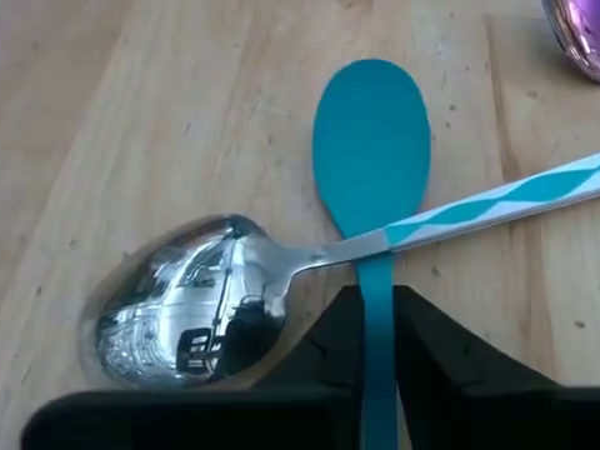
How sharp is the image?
The image is a little soft, and the gripper in the foreground is blurry.
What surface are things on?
They are on a light wooden surface with visible grain and small dark marks.
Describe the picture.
A shiny metal spoon with a teal and white patterned handle lies across a plain teal spoon on a wooden surface, with black gripper fingers at the bottom and part of a shiny purple object at the top right.
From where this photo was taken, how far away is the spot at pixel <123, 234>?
3.7 in
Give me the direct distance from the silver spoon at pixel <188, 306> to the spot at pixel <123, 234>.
1.0 in
